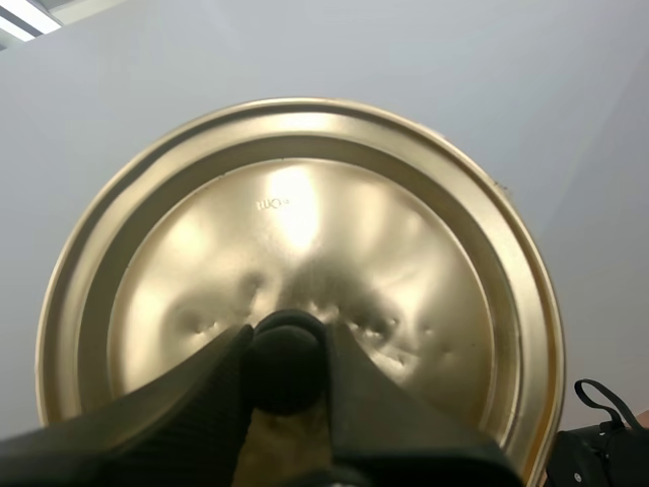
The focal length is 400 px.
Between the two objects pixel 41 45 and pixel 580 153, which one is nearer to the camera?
pixel 41 45

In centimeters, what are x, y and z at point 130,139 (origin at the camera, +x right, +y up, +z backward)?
(-21.8, 11.1, -42.3)

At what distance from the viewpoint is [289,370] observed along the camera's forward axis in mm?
114

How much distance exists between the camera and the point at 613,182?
1.720 feet

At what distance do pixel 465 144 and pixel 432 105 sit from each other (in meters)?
0.063

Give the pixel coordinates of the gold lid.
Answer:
(305,224)

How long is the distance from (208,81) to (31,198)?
226 millimetres

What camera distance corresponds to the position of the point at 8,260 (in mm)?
417

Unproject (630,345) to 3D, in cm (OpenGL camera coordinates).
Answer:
(45.0, -15.5, -58.8)

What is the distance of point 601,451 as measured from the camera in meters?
0.292

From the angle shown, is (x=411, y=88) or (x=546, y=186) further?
(x=546, y=186)

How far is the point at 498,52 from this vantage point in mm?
463

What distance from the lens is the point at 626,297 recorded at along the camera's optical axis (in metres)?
0.568

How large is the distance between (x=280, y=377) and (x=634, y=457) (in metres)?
0.304

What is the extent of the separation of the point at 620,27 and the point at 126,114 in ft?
1.937

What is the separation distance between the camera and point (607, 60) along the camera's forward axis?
0.487 meters

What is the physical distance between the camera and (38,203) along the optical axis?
1.370ft
